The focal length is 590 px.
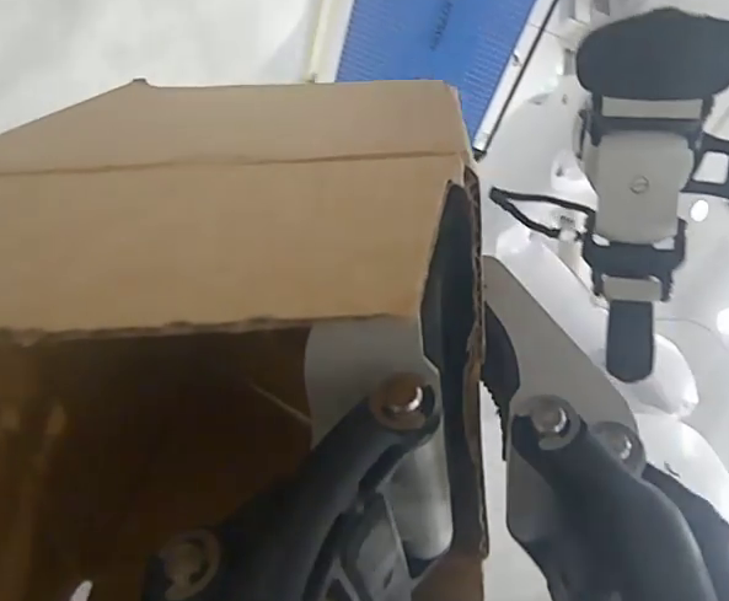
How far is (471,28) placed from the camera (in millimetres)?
2916

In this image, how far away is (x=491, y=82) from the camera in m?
3.102

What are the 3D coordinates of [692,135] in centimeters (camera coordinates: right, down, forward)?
(13.8, -7.0, 22.7)

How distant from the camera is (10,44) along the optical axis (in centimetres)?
28.1

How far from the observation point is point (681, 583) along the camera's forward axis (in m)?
0.061

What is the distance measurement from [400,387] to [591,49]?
0.162 m

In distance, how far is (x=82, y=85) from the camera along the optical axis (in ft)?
1.150

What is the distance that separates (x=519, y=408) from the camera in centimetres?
9.2

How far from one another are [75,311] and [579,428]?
0.068m

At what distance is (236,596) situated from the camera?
2.81 inches

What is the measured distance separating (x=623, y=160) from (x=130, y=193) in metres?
0.217

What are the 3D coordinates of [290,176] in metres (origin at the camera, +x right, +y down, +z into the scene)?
(-0.011, -0.019, 0.095)

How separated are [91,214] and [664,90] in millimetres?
196

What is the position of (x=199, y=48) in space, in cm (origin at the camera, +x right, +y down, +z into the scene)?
(-13.0, -19.9, 48.1)

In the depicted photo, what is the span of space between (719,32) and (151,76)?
374 millimetres

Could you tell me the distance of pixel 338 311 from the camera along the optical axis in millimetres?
67

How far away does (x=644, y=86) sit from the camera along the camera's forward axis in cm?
20.1
